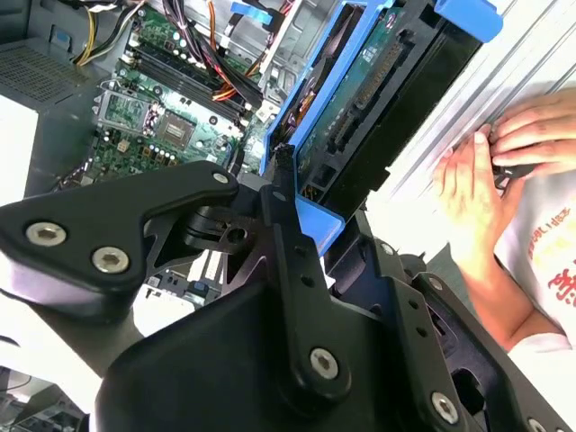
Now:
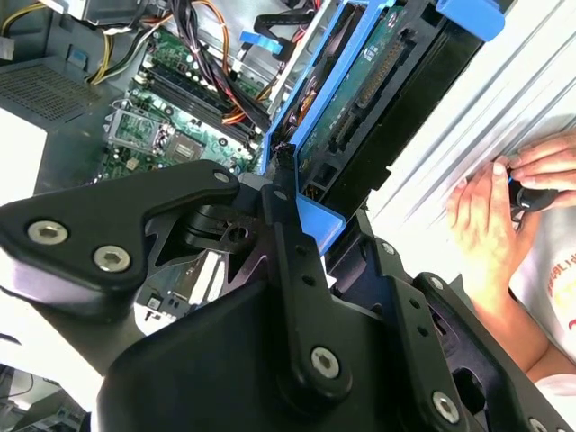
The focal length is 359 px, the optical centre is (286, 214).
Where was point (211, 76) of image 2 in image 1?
[200, 52]
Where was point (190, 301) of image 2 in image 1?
[188, 279]
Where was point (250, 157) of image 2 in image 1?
[241, 134]
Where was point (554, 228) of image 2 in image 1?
[536, 192]
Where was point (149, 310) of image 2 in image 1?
[150, 288]
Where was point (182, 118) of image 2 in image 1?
[171, 97]
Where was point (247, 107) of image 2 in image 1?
[237, 83]
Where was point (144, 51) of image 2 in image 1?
[129, 30]
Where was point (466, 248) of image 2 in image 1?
[453, 216]
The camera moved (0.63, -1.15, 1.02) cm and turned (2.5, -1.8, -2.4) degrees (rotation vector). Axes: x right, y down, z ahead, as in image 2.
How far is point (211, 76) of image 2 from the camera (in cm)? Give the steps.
In image 1: (200, 52)
Lens distortion: small
With the camera's turn undone = (200, 52) rotated by (-2.5, 1.8, 2.4) degrees = (220, 68)
Shift in x = 220 - 211 = 9 px, too small to triangulate
Depth by eye: about 36.0 cm
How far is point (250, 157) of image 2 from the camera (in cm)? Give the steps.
In image 1: (241, 134)
Lens distortion: small
With the camera's turn undone = (241, 134) rotated by (-2.5, 1.8, 2.4) degrees = (256, 149)
Shift in y = 149 - 157 = -8 px, too small to triangulate
Depth by eye: about 45.9 cm
